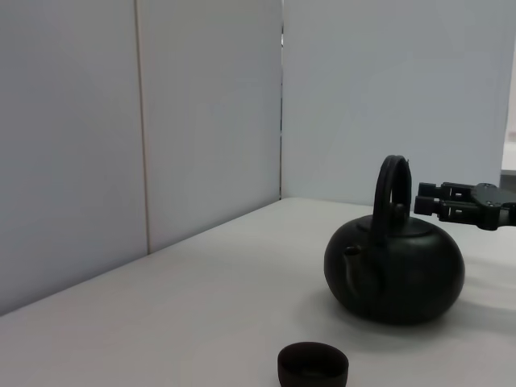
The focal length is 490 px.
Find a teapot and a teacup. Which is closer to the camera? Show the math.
Teapot: at (395, 272), depth ≈ 43.8 cm
Teacup: at (314, 364), depth ≈ 39.1 cm
Compare the depths: 39.1 < 43.8
Closer: teacup
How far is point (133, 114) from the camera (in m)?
0.628
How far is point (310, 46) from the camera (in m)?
0.939
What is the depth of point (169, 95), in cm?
68.5
